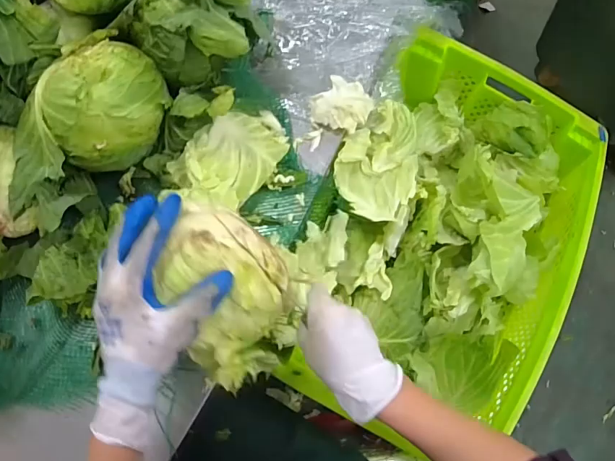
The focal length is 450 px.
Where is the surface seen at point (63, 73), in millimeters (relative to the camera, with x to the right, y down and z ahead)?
(-254, -168, 399)

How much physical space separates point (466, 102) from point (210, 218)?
596 mm

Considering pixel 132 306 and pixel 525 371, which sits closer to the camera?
pixel 132 306

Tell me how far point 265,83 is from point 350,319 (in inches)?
13.47

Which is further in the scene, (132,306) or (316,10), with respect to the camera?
(316,10)

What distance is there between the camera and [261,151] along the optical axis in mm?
530

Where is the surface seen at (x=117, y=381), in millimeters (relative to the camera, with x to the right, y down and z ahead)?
(-149, 125, 321)

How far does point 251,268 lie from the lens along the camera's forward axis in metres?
0.373

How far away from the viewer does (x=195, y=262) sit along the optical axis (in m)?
0.356

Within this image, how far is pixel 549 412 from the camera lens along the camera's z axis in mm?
1248

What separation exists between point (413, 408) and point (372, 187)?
307 millimetres

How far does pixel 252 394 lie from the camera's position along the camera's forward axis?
569mm

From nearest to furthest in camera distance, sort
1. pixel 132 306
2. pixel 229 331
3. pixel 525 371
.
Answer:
pixel 132 306
pixel 229 331
pixel 525 371

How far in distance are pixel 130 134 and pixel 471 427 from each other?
1.522 ft

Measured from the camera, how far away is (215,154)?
528 millimetres

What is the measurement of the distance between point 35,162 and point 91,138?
0.079 metres

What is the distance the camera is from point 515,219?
615 millimetres

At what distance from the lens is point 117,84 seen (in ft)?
1.360

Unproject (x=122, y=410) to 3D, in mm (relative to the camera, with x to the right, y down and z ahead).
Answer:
(-142, 148, 314)

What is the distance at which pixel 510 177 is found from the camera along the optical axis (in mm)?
678

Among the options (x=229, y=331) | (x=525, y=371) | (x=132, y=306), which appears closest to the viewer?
(x=132, y=306)

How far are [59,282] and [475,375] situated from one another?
63.8 centimetres
